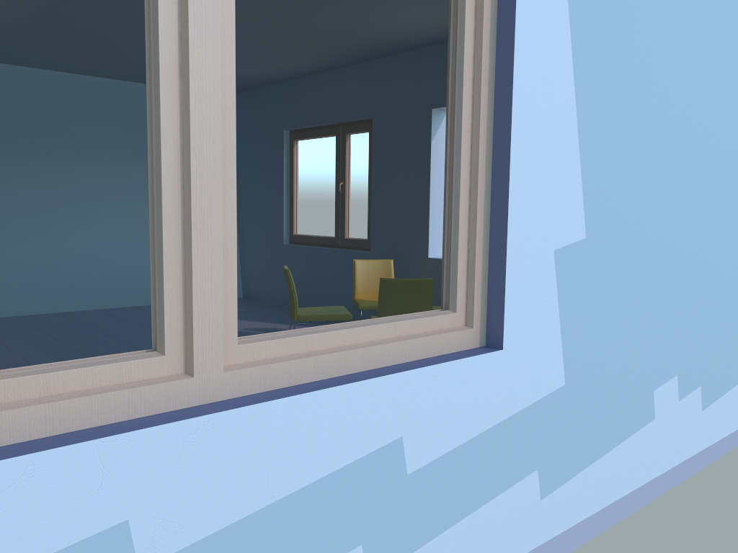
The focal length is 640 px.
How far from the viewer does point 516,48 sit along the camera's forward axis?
185cm

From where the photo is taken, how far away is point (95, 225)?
6833 mm

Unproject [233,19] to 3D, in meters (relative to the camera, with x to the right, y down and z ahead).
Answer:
(-0.29, -0.54, 1.35)

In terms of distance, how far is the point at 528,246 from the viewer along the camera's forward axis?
1974 mm

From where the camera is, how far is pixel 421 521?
5.77ft

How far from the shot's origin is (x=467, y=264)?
6.34 ft

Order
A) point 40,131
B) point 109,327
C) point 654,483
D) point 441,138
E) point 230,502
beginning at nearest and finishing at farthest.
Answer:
point 230,502
point 654,483
point 441,138
point 109,327
point 40,131

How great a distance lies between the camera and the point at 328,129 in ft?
21.6

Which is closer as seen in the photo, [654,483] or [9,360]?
[654,483]

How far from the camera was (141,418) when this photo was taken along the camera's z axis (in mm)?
1263

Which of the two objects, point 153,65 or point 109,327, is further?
point 109,327

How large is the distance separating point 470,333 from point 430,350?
179 mm

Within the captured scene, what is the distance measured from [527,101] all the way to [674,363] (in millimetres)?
1503

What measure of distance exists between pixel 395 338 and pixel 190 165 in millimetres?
742

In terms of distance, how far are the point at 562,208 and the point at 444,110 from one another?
11.9 ft

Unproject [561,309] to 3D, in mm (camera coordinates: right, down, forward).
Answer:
(643, 112, 2132)

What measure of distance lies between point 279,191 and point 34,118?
258cm

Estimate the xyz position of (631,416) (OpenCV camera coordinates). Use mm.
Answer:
(1045, 558, 2543)

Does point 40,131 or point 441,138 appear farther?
point 40,131

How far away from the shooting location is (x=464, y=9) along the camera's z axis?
1.83 meters

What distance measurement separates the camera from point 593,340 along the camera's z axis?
229 cm

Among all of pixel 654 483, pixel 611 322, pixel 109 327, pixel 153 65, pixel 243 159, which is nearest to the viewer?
pixel 153 65

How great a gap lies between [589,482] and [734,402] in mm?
1434
